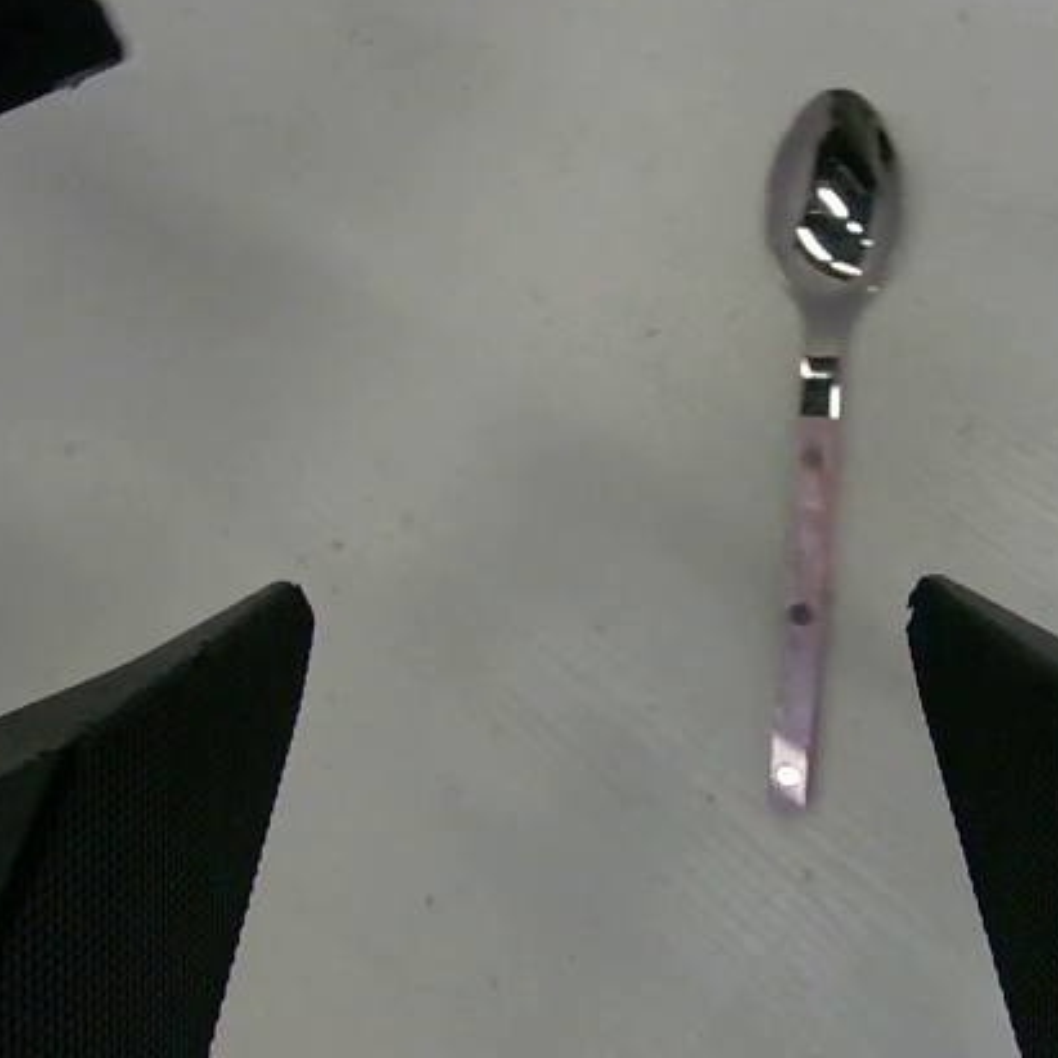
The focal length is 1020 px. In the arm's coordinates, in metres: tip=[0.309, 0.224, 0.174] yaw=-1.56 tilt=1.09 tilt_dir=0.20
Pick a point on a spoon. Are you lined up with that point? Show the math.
Spoon: at (832, 196)
Where the gripper would land if lowered vertically: (804, 612)
Error right in the picture ~ 0.016 m
Error up in the picture ~ 0.119 m
Picture right, in the arm's axes = (cos(yaw), sin(yaw)) = (cos(-1.56), sin(-1.56)) = (0.011, -1.000)
Picture up, in the arm's axes = (-sin(yaw), cos(yaw)) = (1.000, 0.011)
Move = error right * picture right + error up * picture up = 0.016 * (0.011, -1.000) + 0.119 * (1.000, 0.011) = (0.119, -0.015) m
Target = tip + move = (0.309, 0.224) + (0.119, -0.015) = (0.428, 0.209) m
Length of the move = sqrt(0.119**2 + (-0.015)**2) = 0.120 m
Lined up (within 0.02 m)? 0.120 >= 0.02, so no
